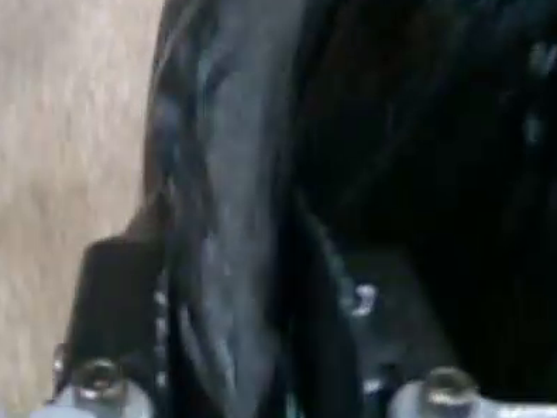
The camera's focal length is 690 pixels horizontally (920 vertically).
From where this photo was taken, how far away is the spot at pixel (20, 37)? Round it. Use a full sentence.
Seen from the camera, the spot at pixel (20, 37) lies at a depth of 38 cm.
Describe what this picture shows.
A blurry close-up shows a gripper's two dark fingers around a fold of shiny black material, with a light tan surface on the left.
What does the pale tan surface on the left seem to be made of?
It looks like wood or a wood-effect material.
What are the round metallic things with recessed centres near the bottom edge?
They look like screws or bolts on the gripper.
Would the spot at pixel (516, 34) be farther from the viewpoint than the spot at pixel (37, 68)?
no
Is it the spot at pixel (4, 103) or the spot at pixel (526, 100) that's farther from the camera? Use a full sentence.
Of the spot at pixel (4, 103) and the spot at pixel (526, 100), the more distant from the viewpoint is the spot at pixel (4, 103).
